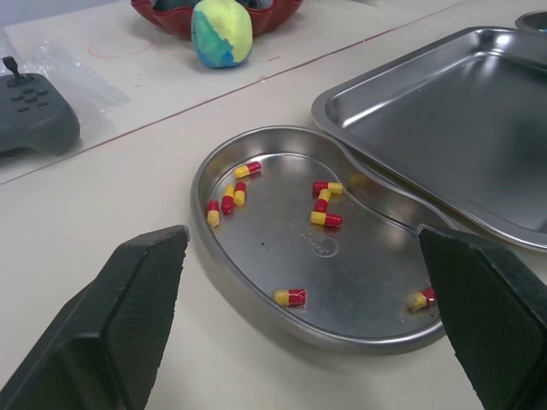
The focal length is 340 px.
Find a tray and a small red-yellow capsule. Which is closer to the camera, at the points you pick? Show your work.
Tray: at (357, 269), depth ≈ 18.7 cm
Small red-yellow capsule: at (240, 194), depth ≈ 22.6 cm
Depths: 18.7 < 22.6
Closer to the camera: tray
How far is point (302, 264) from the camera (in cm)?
19.2
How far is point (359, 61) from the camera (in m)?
0.372
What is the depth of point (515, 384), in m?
0.062
